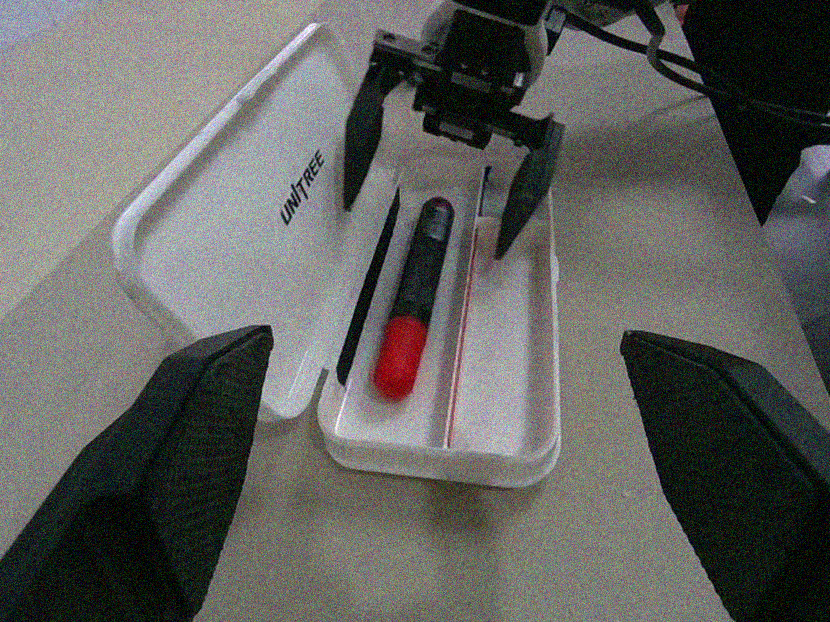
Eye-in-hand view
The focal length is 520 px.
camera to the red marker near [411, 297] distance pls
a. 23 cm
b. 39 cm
a
